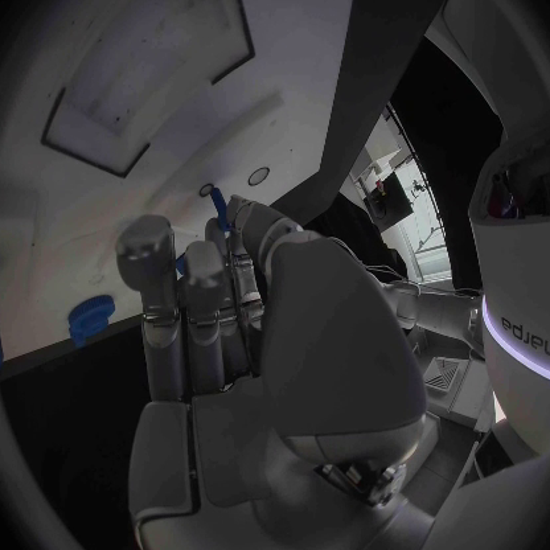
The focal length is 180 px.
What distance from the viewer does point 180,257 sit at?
19.3cm

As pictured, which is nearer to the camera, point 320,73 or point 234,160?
point 320,73

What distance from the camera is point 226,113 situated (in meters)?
0.076

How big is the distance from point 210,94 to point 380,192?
1841 millimetres

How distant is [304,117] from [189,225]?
12.8 centimetres

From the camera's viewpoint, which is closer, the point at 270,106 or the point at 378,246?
the point at 270,106

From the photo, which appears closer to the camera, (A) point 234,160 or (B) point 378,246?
(A) point 234,160

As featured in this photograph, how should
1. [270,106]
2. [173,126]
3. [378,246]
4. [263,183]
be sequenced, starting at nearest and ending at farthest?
[173,126] < [270,106] < [263,183] < [378,246]

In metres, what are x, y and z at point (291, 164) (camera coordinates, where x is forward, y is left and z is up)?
(0.176, -0.017, 0.095)

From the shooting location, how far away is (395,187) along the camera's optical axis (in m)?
1.312

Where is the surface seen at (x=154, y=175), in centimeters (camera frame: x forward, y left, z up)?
(8.4, 7.1, 4.6)

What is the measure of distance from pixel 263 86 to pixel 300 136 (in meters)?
0.074

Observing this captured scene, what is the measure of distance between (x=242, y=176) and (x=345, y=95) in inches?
4.26

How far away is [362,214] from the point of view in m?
1.426

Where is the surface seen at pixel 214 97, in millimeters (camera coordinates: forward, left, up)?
(64, 29, 66)

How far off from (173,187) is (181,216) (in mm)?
37

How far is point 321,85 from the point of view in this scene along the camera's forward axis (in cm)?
9.3

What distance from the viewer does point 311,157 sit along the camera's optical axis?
0.632ft

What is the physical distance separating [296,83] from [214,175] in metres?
0.075

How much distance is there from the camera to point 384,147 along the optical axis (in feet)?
4.148

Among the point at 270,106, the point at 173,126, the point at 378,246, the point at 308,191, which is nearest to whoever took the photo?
the point at 173,126

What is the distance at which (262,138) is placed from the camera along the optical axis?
0.112 meters

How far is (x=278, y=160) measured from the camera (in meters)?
0.153
